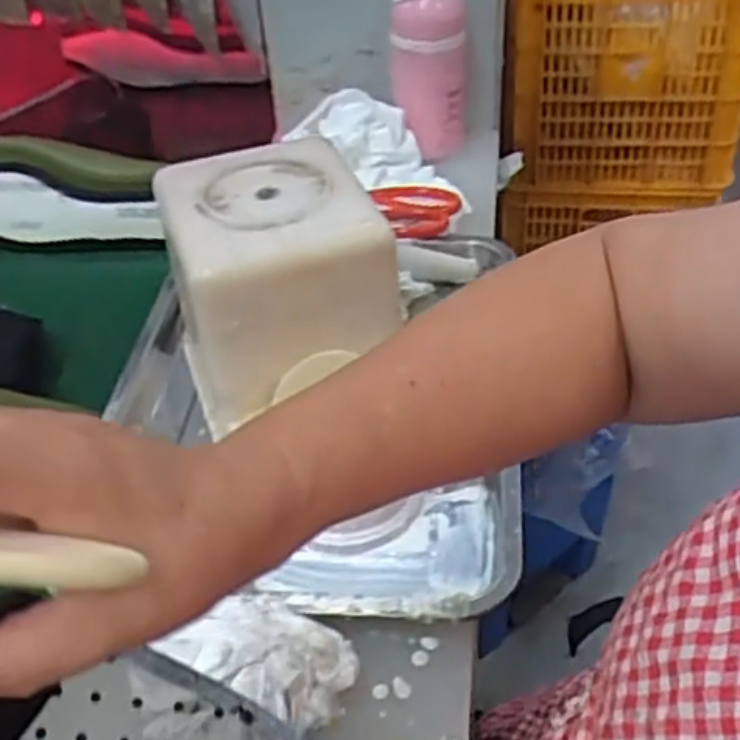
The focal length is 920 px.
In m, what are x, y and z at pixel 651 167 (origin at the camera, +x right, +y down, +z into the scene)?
(0.515, -0.370, 1.670)

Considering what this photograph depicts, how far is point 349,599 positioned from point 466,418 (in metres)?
0.209

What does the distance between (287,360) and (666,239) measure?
269 mm

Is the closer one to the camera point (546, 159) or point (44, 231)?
point (44, 231)

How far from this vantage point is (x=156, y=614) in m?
0.257

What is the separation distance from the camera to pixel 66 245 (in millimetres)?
968

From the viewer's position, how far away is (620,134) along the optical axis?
162.3cm

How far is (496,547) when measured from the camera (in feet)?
1.872

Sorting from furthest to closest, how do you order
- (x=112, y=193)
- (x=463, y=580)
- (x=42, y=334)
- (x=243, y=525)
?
1. (x=112, y=193)
2. (x=42, y=334)
3. (x=463, y=580)
4. (x=243, y=525)

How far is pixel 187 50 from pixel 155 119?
0.097 m

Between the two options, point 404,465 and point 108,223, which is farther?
point 108,223

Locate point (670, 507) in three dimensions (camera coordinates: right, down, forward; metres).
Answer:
(0.523, 0.239, 1.578)

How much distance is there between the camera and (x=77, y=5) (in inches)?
41.97

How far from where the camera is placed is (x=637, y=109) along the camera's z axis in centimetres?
159.8

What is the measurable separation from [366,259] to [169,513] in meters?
0.326

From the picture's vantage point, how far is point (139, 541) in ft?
0.833

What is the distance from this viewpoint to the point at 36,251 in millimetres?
967

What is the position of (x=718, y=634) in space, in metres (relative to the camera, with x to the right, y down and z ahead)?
(0.114, 0.087, 0.296)

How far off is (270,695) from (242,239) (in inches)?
10.42

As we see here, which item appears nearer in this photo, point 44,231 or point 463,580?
point 463,580

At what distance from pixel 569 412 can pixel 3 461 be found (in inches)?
9.43

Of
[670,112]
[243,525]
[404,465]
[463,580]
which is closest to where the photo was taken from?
[243,525]

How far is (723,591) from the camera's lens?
11.89 inches
